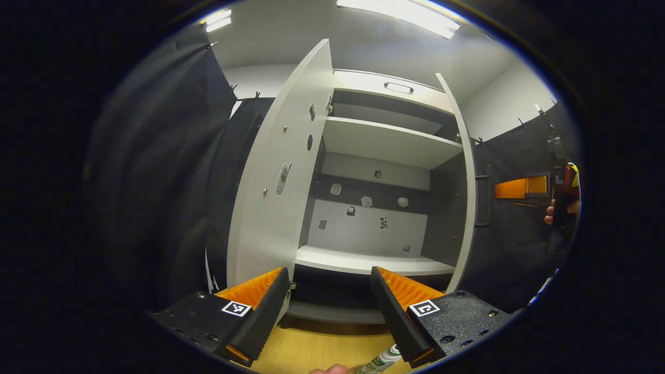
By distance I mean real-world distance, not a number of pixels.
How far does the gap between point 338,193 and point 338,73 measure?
1.907 feet

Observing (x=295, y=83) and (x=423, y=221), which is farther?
(x=423, y=221)

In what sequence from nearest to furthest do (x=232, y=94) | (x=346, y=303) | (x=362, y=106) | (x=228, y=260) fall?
(x=228, y=260) < (x=346, y=303) < (x=362, y=106) < (x=232, y=94)

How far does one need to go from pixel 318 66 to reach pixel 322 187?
1.712ft

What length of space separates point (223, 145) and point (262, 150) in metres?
0.896

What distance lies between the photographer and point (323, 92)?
1.265 ft

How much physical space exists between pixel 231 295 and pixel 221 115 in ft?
3.549

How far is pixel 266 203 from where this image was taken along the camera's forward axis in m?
0.190

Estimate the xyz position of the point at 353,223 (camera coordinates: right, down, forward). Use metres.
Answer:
(0.087, 0.170, 0.668)

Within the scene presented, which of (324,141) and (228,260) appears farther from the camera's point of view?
(324,141)

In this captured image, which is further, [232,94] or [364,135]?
[232,94]

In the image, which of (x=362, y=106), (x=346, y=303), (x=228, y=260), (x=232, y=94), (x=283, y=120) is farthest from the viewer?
(x=232, y=94)

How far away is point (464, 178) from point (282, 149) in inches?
21.17

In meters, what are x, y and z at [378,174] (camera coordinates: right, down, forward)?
(0.198, -0.061, 0.703)

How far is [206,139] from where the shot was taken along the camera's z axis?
66.2 cm

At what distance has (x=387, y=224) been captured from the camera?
660mm

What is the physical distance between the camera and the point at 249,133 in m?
0.901

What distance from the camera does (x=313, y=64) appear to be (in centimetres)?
25.3

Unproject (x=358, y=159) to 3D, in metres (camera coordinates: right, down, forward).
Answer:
(0.114, -0.137, 0.721)

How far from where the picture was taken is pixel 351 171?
0.713 meters

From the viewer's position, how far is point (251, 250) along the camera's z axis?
0.160 m

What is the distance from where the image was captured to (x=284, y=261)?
0.901ft

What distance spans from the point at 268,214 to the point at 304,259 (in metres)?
0.255
